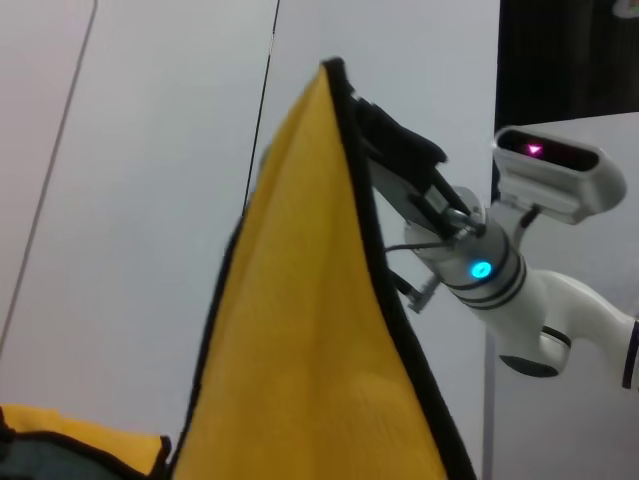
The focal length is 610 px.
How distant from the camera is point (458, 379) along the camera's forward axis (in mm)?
787

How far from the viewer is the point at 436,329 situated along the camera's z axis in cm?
81.2
